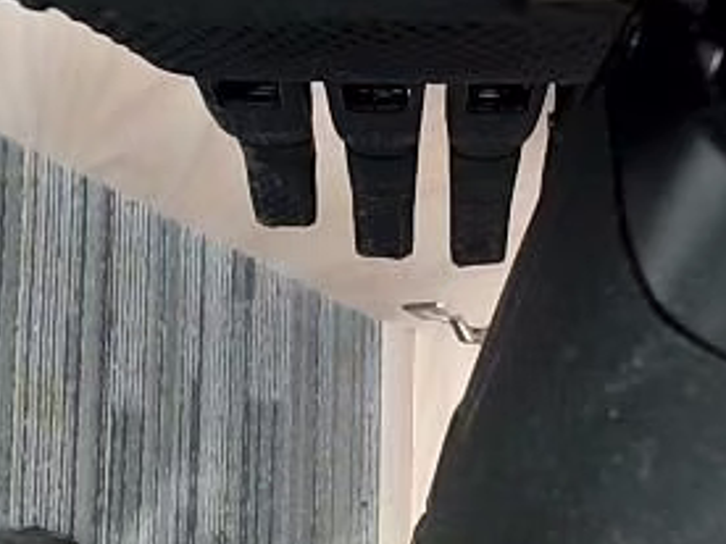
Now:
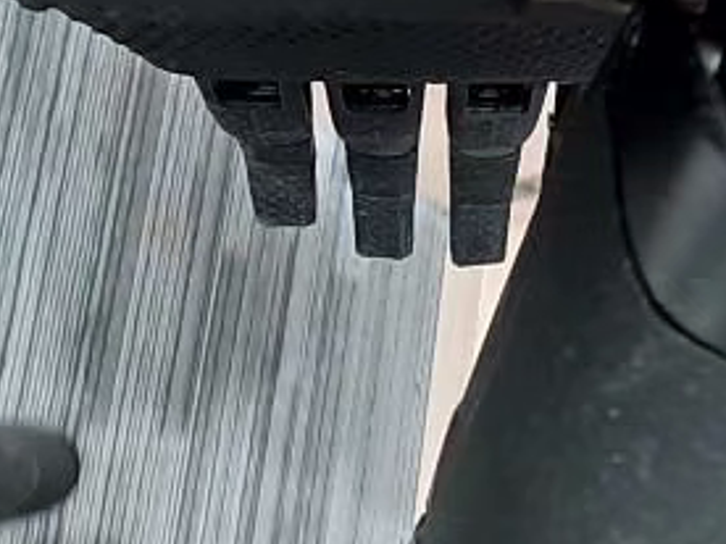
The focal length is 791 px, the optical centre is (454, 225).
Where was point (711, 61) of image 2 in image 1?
on the gripper
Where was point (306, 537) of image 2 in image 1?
out of view
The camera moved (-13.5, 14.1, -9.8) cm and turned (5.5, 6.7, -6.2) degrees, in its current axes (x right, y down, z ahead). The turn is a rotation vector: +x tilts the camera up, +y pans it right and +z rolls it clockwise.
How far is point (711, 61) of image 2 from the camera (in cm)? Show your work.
In image 1: it moves with the camera, so can't triangulate
Depth by eye ≈ 5.6 cm
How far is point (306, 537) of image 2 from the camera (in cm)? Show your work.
In image 1: out of view, so can't triangulate
Depth by eye ≈ 64.3 cm
